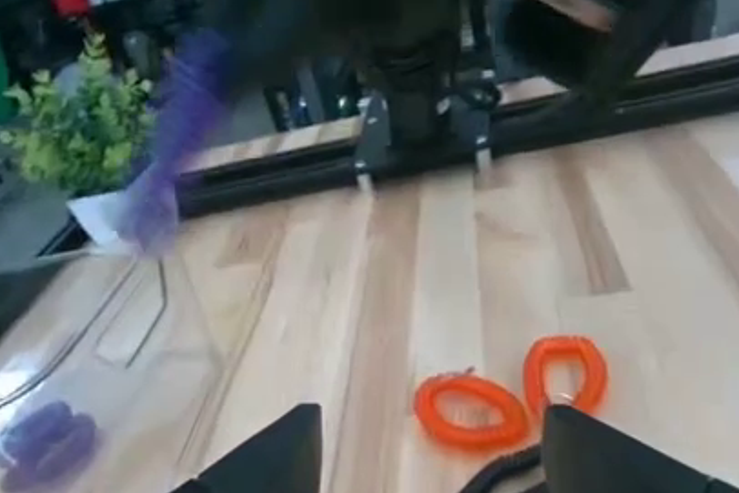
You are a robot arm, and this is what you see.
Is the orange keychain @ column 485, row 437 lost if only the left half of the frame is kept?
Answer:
yes
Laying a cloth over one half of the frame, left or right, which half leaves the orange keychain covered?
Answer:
right
